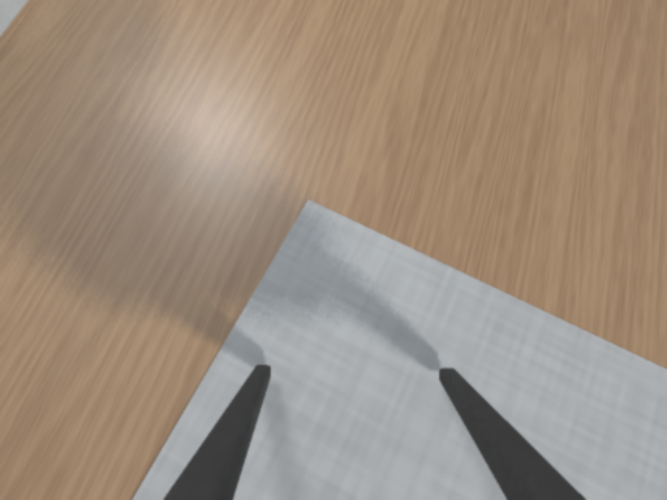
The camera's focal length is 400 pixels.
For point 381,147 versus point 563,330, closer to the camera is point 563,330.
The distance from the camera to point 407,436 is 132 mm.
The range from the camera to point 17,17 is 187 mm.
